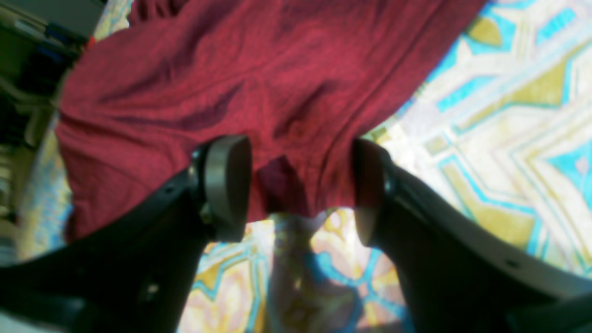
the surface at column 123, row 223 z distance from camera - 0.06 metres
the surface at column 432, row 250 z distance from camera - 0.07 metres
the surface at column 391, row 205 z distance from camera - 0.08 metres
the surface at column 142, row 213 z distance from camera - 0.07 metres
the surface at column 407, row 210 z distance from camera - 0.07 metres
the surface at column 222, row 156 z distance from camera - 0.08 metres
